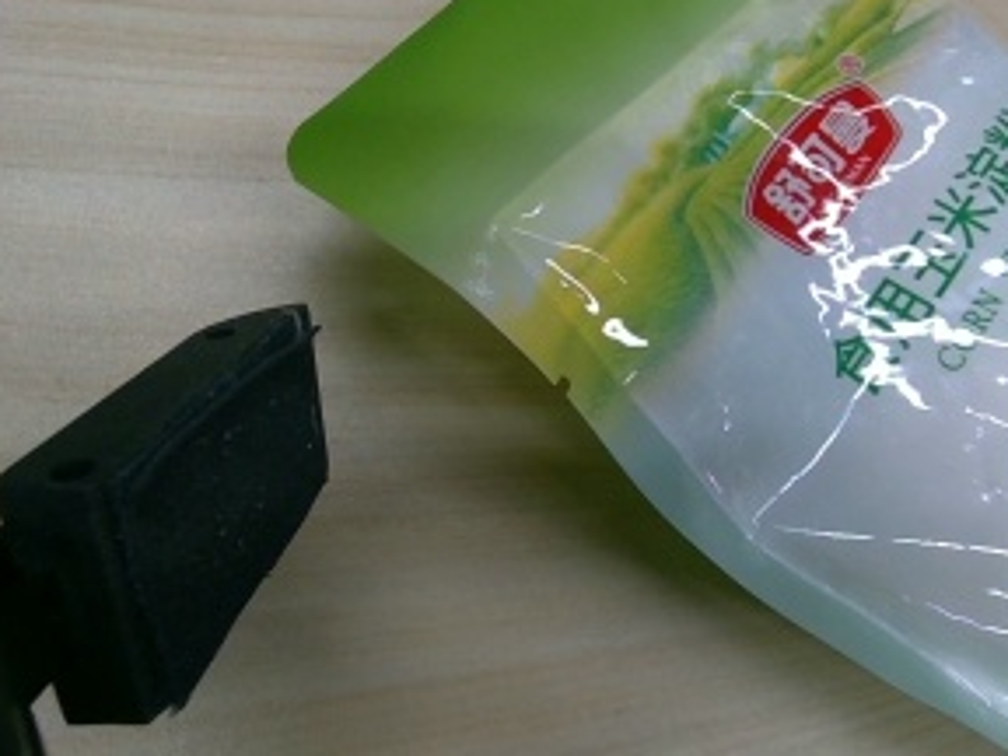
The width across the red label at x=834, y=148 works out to 0.7 inches.
